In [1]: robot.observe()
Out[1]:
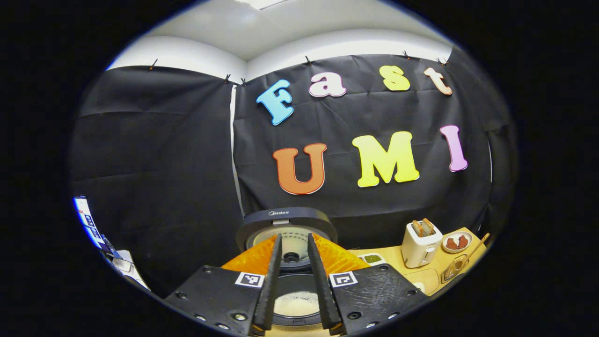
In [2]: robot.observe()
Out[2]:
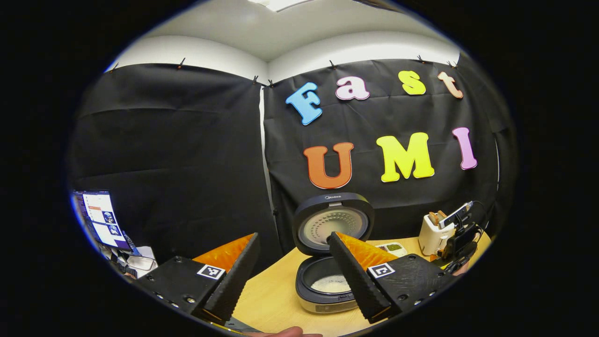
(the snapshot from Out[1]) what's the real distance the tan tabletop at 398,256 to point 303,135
824 millimeters

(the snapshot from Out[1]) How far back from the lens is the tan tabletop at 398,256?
392 millimeters

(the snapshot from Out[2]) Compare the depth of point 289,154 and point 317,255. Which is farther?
point 289,154

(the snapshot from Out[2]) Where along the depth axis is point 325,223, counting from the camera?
365 millimeters

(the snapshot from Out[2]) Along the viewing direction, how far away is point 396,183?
680 millimeters

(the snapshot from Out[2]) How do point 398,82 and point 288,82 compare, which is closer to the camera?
point 398,82

